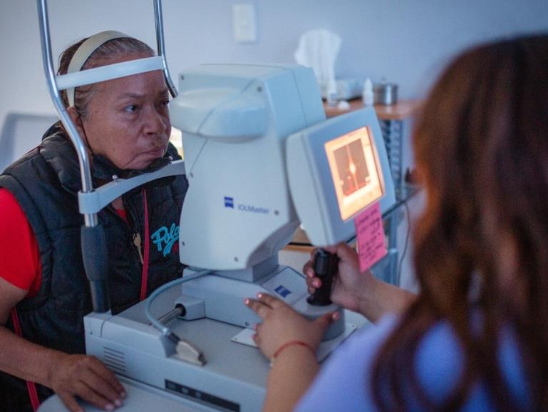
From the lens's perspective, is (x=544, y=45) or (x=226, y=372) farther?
(x=226, y=372)

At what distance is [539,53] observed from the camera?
1.83 ft

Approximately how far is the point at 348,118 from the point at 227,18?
1788 mm

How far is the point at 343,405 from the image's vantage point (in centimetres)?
58

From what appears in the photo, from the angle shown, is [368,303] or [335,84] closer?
[368,303]

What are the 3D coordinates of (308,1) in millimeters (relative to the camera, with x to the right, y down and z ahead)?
(136, -796, 2373)

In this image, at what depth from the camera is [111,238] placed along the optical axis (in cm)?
118

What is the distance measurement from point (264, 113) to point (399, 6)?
1615 millimetres

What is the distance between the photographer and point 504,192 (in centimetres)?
54

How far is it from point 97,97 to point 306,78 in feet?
1.54

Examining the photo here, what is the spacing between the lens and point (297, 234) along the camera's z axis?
197 centimetres

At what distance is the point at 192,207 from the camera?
995 mm

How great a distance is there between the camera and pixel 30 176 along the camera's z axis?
112 cm

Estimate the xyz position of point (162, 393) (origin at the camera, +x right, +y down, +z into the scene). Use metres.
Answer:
(-0.17, 0.29, 0.93)

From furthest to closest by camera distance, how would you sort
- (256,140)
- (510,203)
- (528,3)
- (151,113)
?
(528,3), (151,113), (256,140), (510,203)

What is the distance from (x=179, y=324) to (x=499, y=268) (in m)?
0.62

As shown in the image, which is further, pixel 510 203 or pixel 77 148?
pixel 77 148

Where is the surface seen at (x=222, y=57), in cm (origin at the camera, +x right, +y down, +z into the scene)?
(-22, -64, 259)

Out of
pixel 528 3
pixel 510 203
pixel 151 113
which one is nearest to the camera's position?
pixel 510 203

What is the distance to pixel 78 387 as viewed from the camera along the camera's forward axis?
3.02 ft

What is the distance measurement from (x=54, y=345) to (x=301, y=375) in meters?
0.61

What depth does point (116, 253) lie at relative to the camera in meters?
1.19

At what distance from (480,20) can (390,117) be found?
532 millimetres
